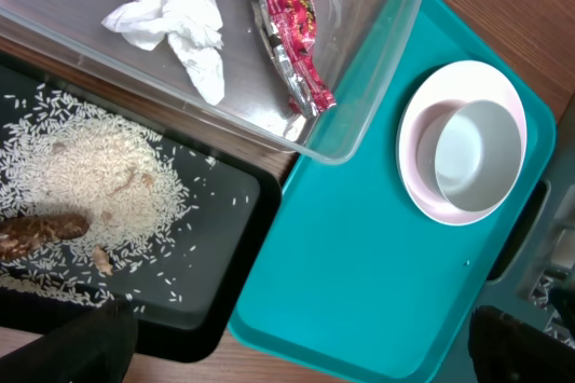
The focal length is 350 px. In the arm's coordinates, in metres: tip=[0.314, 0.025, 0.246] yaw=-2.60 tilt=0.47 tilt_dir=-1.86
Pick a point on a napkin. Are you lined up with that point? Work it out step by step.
Napkin: at (185, 21)
Where the gripper would land: (209, 194)
Error right in the picture ~ -0.018 m
Error up in the picture ~ 0.137 m
Picture right, in the arm's axes = (cos(yaw), sin(yaw)) = (cos(-2.60), sin(-2.60)) = (-0.857, -0.516)
Picture up, in the arm's axes = (-sin(yaw), cos(yaw)) = (0.516, -0.857)
Move = error right * picture right + error up * picture up = -0.018 * (-0.857, -0.516) + 0.137 * (0.516, -0.857) = (0.086, -0.108) m
New position = tip + move = (0.314, 0.025) + (0.086, -0.108) = (0.400, -0.083) m
Length of the move = sqrt(0.086**2 + (-0.108)**2) = 0.138 m
Lined up (within 0.02 m)? 0.138 >= 0.02, so no
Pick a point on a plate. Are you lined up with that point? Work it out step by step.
Plate: at (467, 81)
Where the gripper would land: (209, 194)
Error right in the picture ~ 0.284 m
Error up in the picture ~ 0.119 m
Picture right, in the arm's axes = (cos(yaw), sin(yaw)) = (cos(-2.60), sin(-2.60)) = (-0.857, -0.516)
Picture up, in the arm's axes = (-sin(yaw), cos(yaw)) = (0.516, -0.857)
Move = error right * picture right + error up * picture up = 0.284 * (-0.857, -0.516) + 0.119 * (0.516, -0.857) = (-0.182, -0.249) m
New position = tip + move = (0.314, 0.025) + (-0.182, -0.249) = (0.132, -0.224) m
Length of the move = sqrt((-0.182)**2 + (-0.249)**2) = 0.308 m
Lined up (within 0.02 m)? 0.308 >= 0.02, so no
